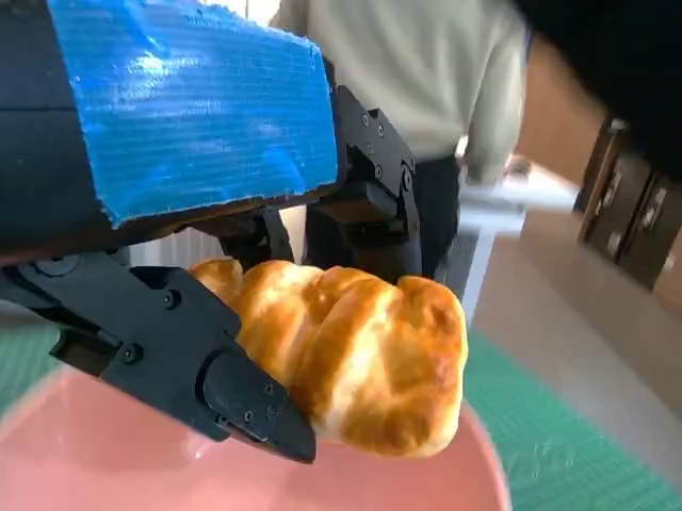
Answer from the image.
For this image, determine the depth of the spot at 221,418. Measure in millimetres.
87

How far off is the spot at 409,15 from whoever took this picture, in millimetres?
589

What distance separates the spot at 315,28 from the camera, in millimetres?
614

Could you estimate how far the spot at 382,65 is from the camera, in millimetres?
620

The spot at 360,55 further away than the spot at 400,262?
Yep.

